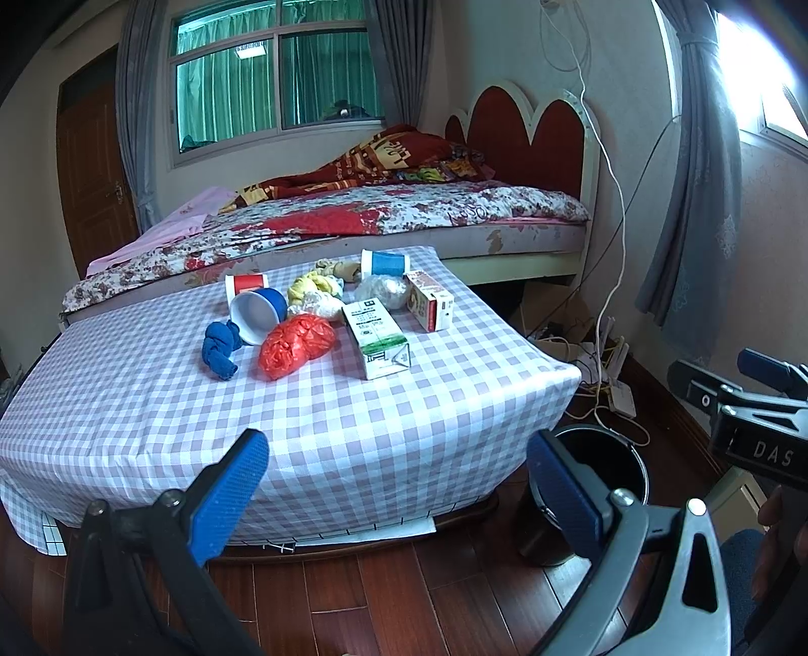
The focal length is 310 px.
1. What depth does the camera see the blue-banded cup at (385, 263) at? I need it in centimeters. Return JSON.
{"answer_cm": 51.6}
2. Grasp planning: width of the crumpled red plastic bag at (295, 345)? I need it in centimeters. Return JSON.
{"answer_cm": 6.0}
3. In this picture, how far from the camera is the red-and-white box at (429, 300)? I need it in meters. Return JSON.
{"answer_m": 0.390}
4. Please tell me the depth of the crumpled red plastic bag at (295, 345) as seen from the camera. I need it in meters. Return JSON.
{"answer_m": 0.356}
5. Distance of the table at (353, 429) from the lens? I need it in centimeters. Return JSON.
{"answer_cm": 29.3}
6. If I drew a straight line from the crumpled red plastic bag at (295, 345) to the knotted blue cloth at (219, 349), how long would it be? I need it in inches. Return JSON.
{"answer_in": 4.7}
